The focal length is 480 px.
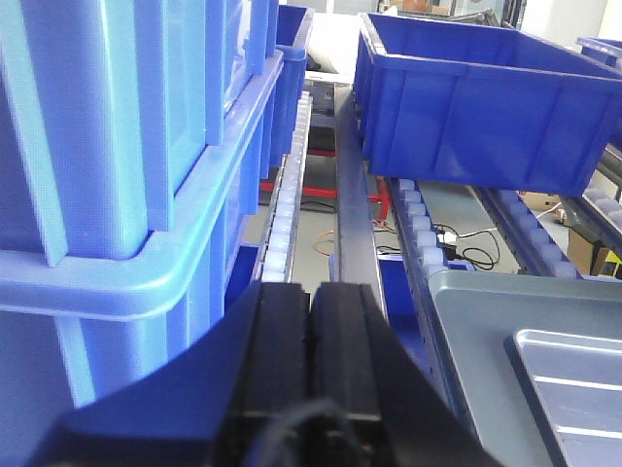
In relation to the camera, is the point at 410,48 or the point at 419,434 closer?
the point at 419,434

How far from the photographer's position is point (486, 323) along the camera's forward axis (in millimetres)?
412

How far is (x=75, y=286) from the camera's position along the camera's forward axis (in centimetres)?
17.8

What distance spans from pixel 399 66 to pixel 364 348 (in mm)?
570

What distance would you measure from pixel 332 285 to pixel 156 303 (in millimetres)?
102

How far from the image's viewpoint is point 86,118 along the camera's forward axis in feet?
0.564

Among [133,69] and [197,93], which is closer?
[133,69]

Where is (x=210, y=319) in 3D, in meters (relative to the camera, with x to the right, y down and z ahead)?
(-0.063, 0.076, 0.345)

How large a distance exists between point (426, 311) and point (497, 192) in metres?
0.331

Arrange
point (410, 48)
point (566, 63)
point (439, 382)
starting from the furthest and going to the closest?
point (410, 48)
point (566, 63)
point (439, 382)

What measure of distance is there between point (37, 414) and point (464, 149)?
1.894 ft

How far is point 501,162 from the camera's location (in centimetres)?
66.7

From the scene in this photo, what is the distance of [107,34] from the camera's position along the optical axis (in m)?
0.165

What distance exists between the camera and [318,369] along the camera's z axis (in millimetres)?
85

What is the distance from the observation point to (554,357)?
1.271 feet

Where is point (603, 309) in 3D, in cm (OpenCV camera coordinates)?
(27.9, 9.0, 44.9)

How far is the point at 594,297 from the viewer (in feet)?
1.523

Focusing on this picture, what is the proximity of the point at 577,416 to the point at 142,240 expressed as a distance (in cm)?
32.1

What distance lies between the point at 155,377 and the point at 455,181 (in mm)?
662

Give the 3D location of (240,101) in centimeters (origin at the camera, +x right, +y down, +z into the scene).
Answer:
(-4.9, -9.3, 40.7)

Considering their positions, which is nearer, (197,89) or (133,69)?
(133,69)

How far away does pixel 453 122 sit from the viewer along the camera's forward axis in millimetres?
637

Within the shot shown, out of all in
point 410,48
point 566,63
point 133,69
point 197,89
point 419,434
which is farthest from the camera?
point 410,48
